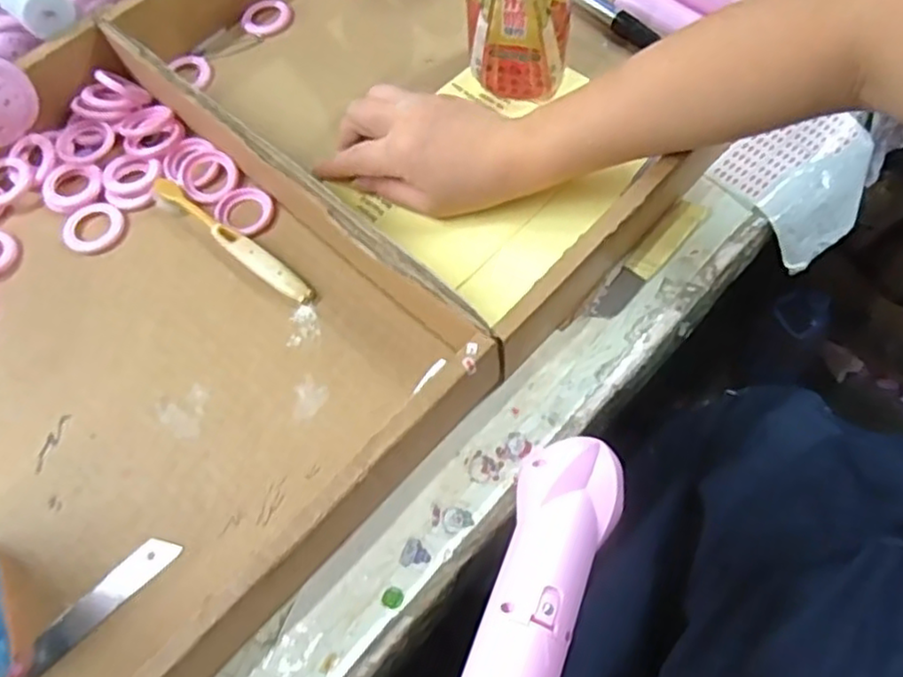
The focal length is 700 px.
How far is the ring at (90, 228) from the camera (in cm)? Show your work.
Edges: (62, 229), (126, 228)
Physical size ~ 4.2 cm
Size in the image = sqrt((126 - 62)**2 + (229 - 228)**2) = 64 px
Depth = focal length * physical size / size in the image = 700 * 4.2 / 64 = 45.9 cm
